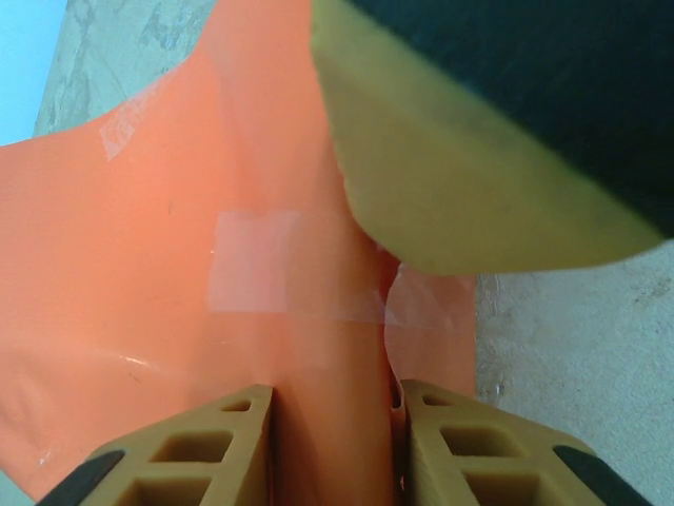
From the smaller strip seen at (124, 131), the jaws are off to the right as seen in the photo.
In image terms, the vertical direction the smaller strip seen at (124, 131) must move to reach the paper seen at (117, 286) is down.
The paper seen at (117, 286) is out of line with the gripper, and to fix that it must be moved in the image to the right.
